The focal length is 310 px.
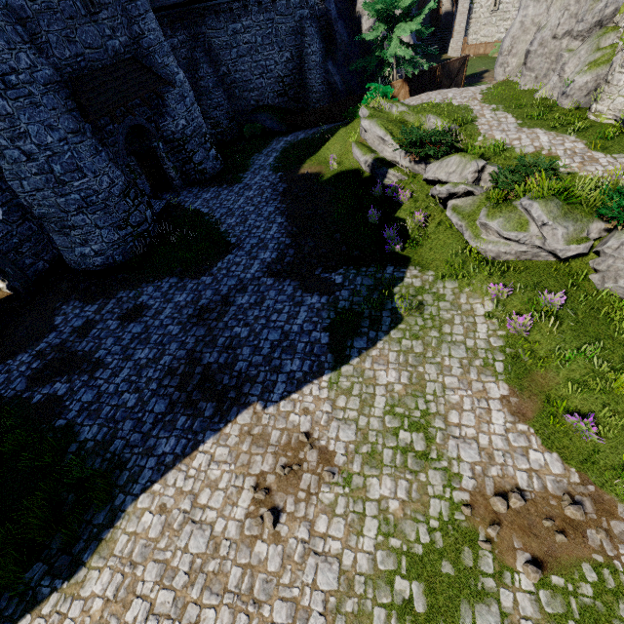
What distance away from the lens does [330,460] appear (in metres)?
7.34

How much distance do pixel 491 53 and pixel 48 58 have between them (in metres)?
40.1

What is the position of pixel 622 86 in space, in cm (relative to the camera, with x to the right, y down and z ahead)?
(1173, -853, 1179)

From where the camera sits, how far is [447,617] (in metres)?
5.39

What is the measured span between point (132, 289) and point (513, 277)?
47.7 feet

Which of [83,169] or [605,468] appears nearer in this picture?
[605,468]

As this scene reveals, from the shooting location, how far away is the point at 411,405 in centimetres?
798

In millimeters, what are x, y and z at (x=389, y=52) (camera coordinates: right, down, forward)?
(4953, -16604, 19938)

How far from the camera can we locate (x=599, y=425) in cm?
664

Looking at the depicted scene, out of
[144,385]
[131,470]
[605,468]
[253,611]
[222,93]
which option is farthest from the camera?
[222,93]

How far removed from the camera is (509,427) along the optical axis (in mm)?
7309

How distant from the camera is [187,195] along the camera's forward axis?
62.2 feet

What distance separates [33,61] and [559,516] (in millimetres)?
20045

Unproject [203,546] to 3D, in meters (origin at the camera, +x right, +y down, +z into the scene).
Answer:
(-2.27, 4.91, 6.53)

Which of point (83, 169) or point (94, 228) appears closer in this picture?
point (83, 169)

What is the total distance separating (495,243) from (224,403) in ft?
32.3

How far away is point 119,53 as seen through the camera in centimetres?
1483

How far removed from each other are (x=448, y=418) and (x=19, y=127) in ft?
55.5

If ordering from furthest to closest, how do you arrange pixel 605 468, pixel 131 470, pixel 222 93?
pixel 222 93 > pixel 131 470 > pixel 605 468

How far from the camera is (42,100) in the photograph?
441 inches

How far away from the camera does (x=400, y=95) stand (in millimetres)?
22172

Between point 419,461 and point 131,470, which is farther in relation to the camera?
point 131,470

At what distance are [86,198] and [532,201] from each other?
16.5m
